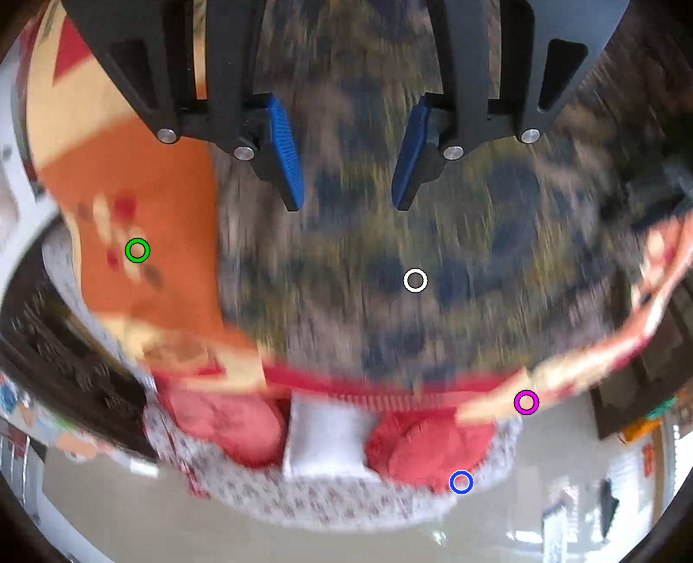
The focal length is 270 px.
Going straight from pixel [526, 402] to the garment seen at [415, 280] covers 371 millimeters.
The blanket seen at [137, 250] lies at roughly 183 millimeters from the camera.
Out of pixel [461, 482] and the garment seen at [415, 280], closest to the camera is the garment seen at [415, 280].
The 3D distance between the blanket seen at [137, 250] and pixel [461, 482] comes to 1035 millimeters.
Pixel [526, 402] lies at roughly 331 millimeters from the camera.
